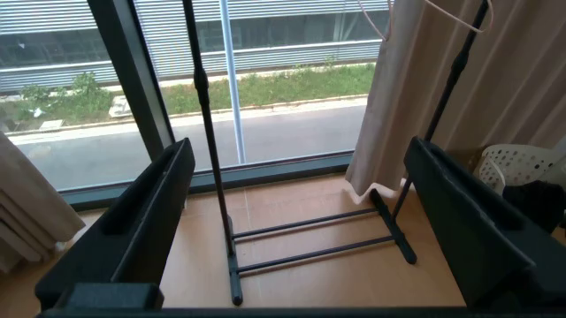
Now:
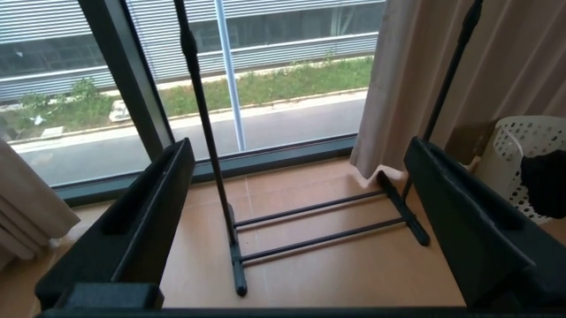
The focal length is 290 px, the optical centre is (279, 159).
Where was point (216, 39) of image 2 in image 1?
[219, 39]
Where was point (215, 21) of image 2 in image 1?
[219, 22]
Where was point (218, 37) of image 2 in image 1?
[222, 38]
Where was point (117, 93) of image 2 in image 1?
[118, 88]
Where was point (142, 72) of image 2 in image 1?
[145, 69]
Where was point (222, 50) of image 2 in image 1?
[225, 51]
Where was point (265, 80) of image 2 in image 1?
[266, 82]
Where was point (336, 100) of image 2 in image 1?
[336, 105]
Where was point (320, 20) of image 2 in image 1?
[323, 25]
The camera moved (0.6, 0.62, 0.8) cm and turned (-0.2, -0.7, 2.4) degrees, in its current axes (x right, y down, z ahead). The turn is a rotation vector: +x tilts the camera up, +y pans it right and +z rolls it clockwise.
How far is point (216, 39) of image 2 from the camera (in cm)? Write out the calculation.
Same point in image 1: (219, 39)
Lens distortion: small
Corrected for the turn = (219, 39) rotated by (0.2, 0.7, -2.4) degrees = (218, 41)
Disparity in x = 218 - 216 = 2 px, too small to triangulate
Estimated depth ~ 117.0 cm
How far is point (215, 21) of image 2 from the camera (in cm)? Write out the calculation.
Same point in image 1: (219, 22)
Lens distortion: small
Corrected for the turn = (219, 22) rotated by (0.2, 0.7, -2.4) degrees = (217, 24)
Disparity in y = 24 - 21 = 3 px, too small to triangulate
Estimated depth ~ 112.2 cm
